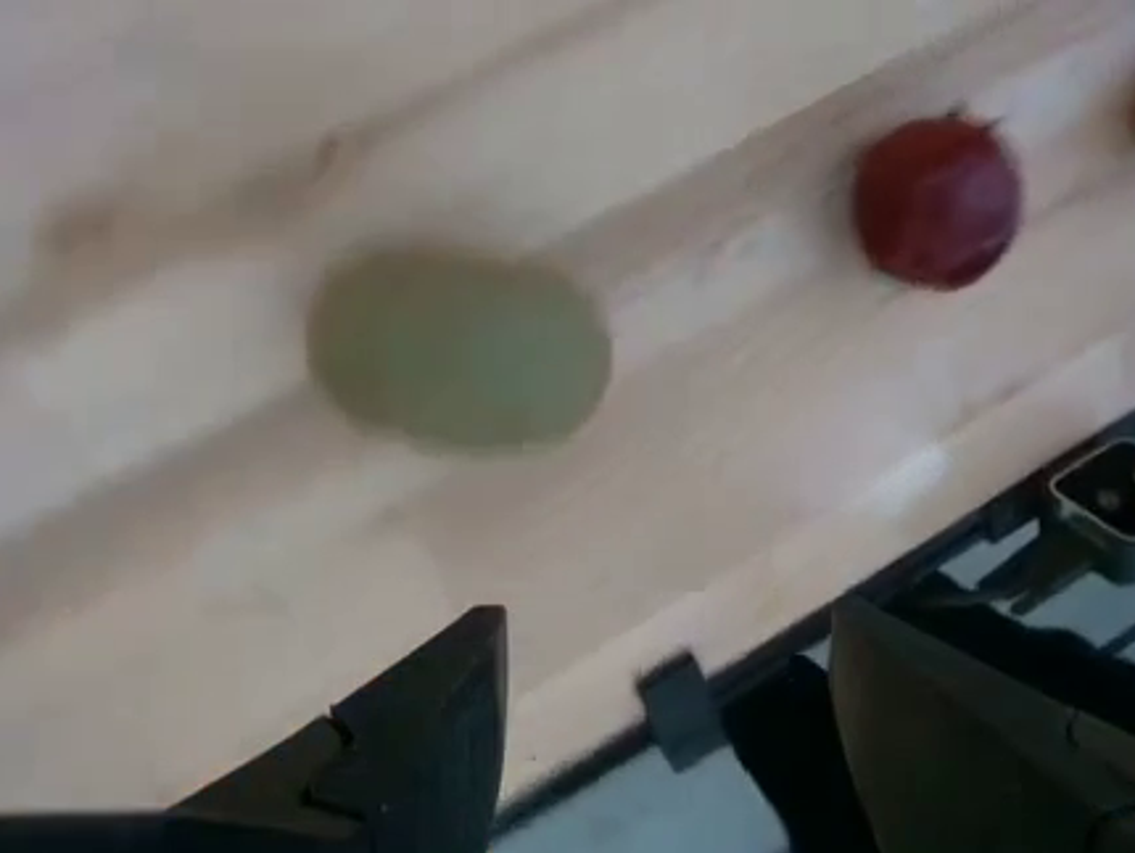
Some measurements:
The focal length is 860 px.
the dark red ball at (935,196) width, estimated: 43 mm
